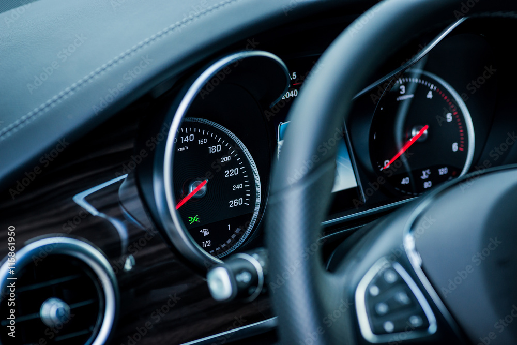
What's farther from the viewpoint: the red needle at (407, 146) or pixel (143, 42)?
That's the red needle at (407, 146).

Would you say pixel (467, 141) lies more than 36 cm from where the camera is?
yes

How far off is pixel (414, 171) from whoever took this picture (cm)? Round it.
Pixel (414, 171) sits about 56 cm away.

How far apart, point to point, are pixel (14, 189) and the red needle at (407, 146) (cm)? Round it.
roughly 27 cm

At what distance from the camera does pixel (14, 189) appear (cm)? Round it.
Looks like 39 cm.

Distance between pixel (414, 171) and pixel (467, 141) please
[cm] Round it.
approx 4 cm

